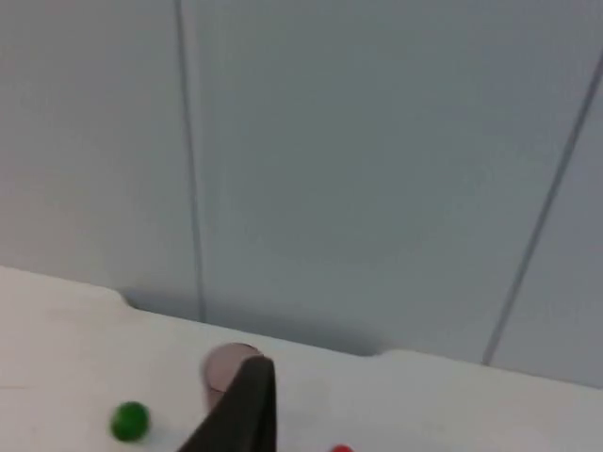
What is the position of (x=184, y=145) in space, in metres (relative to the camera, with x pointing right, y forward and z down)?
(-0.137, 0.676, -0.114)

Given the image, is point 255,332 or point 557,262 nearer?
point 557,262

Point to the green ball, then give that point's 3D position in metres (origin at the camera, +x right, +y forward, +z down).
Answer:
(130, 420), at (-0.189, 0.644, 0.199)

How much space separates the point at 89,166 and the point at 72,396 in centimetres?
28.8

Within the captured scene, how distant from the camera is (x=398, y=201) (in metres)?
0.646

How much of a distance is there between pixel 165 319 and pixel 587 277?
547 millimetres

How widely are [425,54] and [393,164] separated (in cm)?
12.3

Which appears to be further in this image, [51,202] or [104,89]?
[51,202]

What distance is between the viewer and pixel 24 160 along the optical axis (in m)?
0.755

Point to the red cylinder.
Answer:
[341,449]

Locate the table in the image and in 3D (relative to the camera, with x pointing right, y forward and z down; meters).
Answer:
[57, 330], at (-0.335, 0.798, 0.123)

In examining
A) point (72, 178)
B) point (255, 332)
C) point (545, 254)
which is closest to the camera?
point (545, 254)

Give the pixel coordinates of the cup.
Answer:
[225,370]

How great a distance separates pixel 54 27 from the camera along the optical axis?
0.625 m

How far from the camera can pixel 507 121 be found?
21.98 inches

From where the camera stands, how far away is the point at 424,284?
71.2cm

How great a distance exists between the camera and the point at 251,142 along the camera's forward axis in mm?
650

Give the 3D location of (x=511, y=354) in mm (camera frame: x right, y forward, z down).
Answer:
(273, 750, 146)

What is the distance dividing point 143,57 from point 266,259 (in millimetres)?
287

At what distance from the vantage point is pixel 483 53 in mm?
525

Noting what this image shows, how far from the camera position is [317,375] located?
0.751 metres

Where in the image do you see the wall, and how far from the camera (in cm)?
(377,169), 62.8 cm
